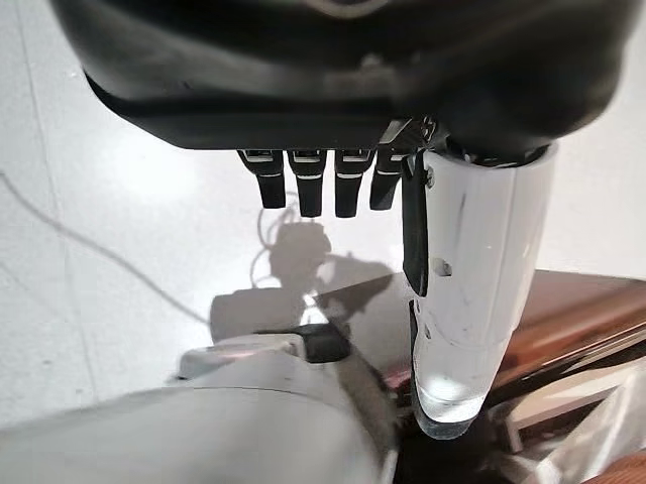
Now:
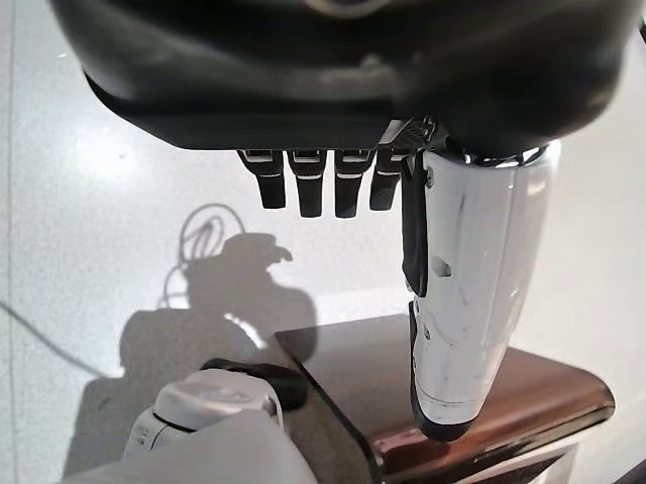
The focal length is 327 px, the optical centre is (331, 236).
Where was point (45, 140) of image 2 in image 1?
[75, 156]
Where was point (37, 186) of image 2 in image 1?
[77, 198]
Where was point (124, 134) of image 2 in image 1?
[139, 135]
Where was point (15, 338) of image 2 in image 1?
[89, 332]
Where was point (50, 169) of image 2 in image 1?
[85, 181]
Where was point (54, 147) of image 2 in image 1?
[83, 161]
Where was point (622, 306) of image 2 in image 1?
out of view
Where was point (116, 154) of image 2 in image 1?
[136, 156]
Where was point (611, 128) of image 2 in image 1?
out of view
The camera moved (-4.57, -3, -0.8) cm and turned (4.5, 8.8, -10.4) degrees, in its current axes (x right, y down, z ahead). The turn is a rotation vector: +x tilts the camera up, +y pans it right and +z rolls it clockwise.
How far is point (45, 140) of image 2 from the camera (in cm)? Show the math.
In image 1: (75, 156)
Lens distortion: small
Without the rotation = (75, 156) rotated by (-4.5, -8.8, 10.4) degrees = (10, 118)
Parallax in x = 10 − 45 = -35 px
Pixels from centre = 10 − 331 = -321 px
Depth = (focal length × move right − pixels from centre × move ahead) / parallax = (327 × (-4.57) − (-321) × (-0.8)) / (-35) = (-1494.39 − 256.8) / (-35) = -1751.19 / (-35) = 50.0 cm
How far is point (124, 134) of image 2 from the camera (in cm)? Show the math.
In image 1: (139, 135)
Lens distortion: small
Without the rotation = (139, 135) rotated by (-4.5, -8.8, 10.4) degrees = (93, 113)
Parallax in x = 93 − 124 = -31 px
Pixels from centre = 93 − 331 = -238 px
Depth = (focal length × move right − pixels from centre × move ahead) / parallax = (327 × (-4.57) − (-238) × (-0.8)) / (-31) = (-1494.39 − 190.4) / (-31) = -1684.79 / (-31) = 54.3 cm
